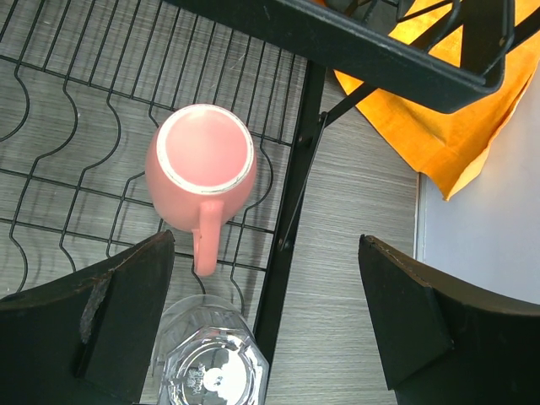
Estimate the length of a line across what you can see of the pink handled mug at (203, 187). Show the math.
True size ≈ 6.6 cm
Edge pixels: (146, 162), (241, 205)
Apparent size = sqrt((241 - 146)^2 + (205 - 162)^2) = 104 px
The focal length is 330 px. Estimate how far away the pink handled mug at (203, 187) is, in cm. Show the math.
Distance from the camera = focal length * true size / apparent size = 330 * 6.6 / 104 = 20.9 cm
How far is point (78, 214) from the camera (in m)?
0.282
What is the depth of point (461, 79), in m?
0.100
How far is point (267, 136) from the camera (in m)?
0.342
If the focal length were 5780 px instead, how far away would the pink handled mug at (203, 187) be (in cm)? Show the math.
Distance from the camera = focal length * true size / apparent size = 5780 * 6.6 / 104 = 366.8 cm
